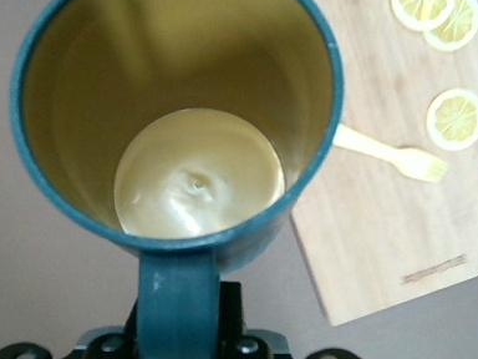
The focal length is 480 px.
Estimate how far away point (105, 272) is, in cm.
50.5
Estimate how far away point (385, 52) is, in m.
0.47
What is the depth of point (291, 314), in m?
0.52
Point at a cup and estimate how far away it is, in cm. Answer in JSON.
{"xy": [183, 65], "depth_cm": 17.8}
